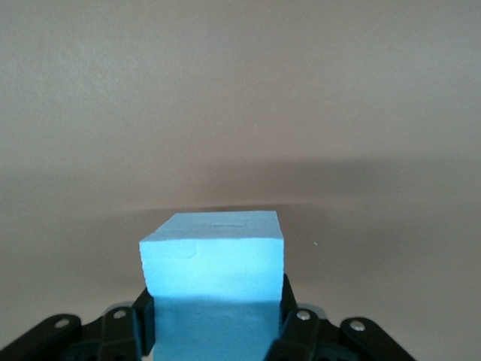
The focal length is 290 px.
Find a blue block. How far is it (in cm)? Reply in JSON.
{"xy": [213, 265], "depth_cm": 12.1}
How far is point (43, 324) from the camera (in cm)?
10.6
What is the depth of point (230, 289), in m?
0.124
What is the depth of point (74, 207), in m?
0.225
